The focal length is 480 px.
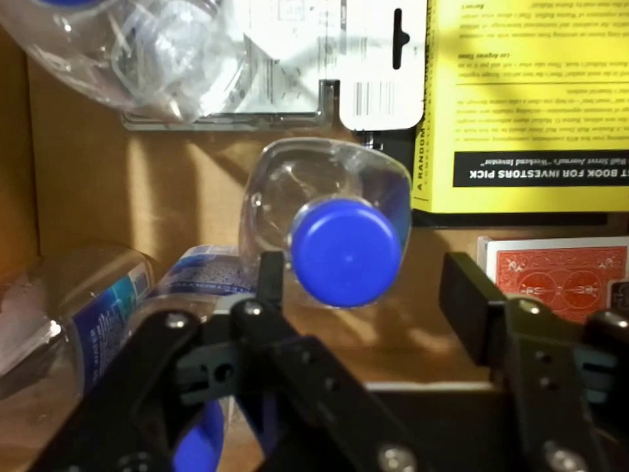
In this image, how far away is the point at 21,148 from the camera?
0.281m

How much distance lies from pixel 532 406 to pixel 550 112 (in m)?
0.223

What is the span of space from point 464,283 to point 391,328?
166 mm

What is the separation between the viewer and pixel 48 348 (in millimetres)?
187

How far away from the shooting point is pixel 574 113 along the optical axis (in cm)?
26.6

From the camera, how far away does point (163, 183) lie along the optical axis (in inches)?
11.83

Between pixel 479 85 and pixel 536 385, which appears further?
pixel 479 85

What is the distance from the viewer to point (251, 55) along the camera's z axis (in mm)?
269

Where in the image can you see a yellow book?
(553, 111)

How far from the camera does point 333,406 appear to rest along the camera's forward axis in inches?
3.23

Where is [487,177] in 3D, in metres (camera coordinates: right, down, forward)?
(0.094, -0.032, 0.269)

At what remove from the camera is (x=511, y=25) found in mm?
258

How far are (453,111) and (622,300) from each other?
0.533 ft

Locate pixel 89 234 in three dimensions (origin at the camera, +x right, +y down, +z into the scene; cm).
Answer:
(-14.6, -0.1, 30.3)

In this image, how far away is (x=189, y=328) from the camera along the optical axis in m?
0.111

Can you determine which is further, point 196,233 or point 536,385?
point 196,233

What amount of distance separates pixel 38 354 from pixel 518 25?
10.85 inches

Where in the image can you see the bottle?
[326,223]

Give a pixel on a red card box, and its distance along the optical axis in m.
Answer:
(567, 276), 0.304 m

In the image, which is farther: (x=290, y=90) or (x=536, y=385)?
(x=290, y=90)
